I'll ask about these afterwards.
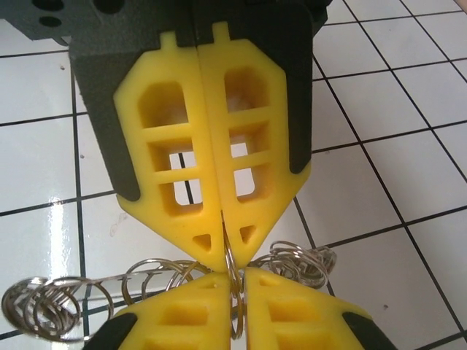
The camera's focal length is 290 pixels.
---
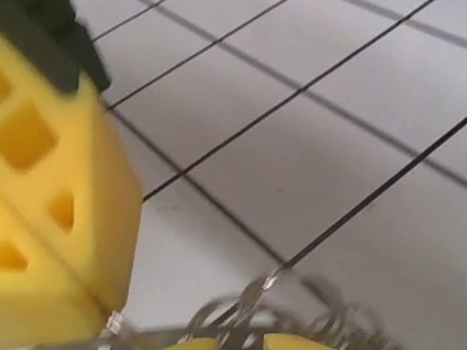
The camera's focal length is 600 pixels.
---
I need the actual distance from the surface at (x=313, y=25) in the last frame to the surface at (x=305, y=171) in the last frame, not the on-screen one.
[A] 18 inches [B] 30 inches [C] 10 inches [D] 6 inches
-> [D] 6 inches
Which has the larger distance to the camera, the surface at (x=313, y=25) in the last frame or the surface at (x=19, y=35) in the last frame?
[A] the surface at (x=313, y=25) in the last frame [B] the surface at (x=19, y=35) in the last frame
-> [A] the surface at (x=313, y=25) in the last frame
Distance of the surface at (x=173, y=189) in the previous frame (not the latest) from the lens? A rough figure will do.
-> 3 inches
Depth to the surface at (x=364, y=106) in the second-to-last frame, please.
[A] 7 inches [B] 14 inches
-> [B] 14 inches
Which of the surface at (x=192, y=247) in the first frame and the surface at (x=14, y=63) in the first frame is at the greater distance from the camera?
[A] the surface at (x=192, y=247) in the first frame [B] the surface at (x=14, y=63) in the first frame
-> [B] the surface at (x=14, y=63) in the first frame
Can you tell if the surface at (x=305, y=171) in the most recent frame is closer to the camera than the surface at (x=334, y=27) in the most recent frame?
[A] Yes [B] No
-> [A] Yes
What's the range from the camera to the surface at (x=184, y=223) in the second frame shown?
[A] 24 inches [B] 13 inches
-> [B] 13 inches
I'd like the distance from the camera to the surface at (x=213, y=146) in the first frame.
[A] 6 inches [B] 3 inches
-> [B] 3 inches
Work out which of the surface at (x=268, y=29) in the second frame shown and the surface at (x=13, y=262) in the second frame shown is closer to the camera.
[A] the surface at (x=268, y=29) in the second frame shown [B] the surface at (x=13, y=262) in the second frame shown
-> [B] the surface at (x=13, y=262) in the second frame shown
